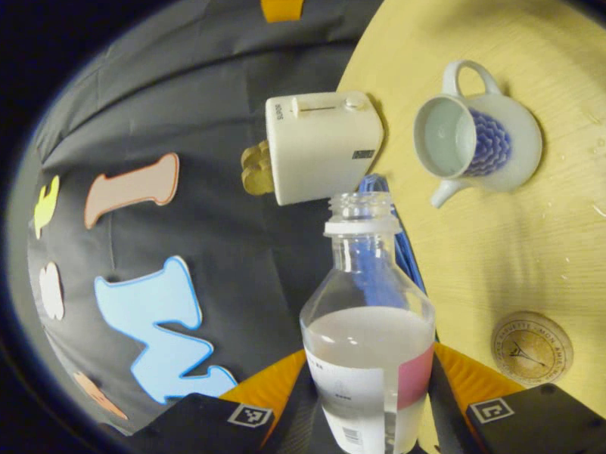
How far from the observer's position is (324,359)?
85mm

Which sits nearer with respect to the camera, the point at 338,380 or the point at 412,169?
the point at 338,380

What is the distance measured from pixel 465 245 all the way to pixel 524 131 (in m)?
0.142

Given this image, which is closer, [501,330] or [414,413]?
[414,413]

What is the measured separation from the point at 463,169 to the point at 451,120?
0.160ft

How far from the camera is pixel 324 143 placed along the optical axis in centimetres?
31.1

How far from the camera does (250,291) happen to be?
46.1 cm

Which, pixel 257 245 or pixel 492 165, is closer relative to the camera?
pixel 492 165

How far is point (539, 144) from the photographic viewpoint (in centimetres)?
9.0

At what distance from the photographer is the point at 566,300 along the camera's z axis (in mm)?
83

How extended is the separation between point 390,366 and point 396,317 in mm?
23

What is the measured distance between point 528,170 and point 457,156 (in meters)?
0.052

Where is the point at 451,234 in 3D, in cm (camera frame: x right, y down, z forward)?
(15.2, 0.7, 21.6)

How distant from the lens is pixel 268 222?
487 millimetres

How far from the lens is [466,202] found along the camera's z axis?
0.188 meters

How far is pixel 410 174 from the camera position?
0.895 ft

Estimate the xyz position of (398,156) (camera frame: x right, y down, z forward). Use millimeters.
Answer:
(121, -110, 292)
